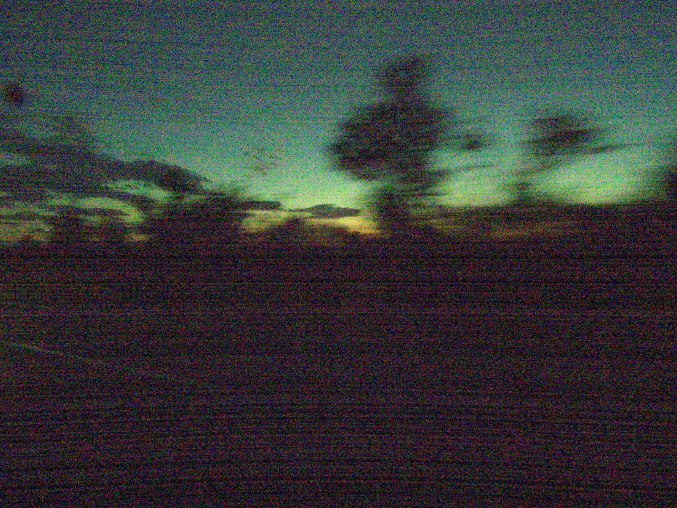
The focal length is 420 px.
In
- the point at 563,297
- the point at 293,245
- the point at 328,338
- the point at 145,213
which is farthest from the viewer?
the point at 145,213

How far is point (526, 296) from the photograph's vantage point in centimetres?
1092

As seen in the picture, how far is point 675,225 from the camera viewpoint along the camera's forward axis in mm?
12233

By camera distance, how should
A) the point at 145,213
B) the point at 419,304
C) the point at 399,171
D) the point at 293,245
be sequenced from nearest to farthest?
the point at 419,304
the point at 399,171
the point at 293,245
the point at 145,213

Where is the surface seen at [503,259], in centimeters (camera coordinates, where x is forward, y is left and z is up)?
(1544, -607, -19)

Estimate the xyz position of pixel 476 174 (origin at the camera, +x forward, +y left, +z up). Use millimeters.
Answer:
(16487, -5415, 2991)

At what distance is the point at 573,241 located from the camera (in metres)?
14.4

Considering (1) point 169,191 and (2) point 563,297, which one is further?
(1) point 169,191

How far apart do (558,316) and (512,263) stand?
16.0 feet

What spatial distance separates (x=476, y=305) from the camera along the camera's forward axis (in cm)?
1141

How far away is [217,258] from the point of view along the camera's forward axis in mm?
22697

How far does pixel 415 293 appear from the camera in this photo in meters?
15.1

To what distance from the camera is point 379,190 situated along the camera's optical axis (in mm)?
16788

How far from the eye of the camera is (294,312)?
13.4 m

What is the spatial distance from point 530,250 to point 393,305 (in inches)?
228

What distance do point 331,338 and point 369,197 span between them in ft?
32.3

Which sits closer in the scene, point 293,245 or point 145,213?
point 293,245

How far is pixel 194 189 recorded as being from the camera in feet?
77.5

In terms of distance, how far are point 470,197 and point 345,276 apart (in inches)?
244

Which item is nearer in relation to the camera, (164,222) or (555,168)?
(555,168)

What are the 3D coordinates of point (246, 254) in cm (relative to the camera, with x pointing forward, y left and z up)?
(2248, 498, -3)

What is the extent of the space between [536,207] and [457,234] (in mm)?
2974

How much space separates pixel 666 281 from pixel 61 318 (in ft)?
59.2
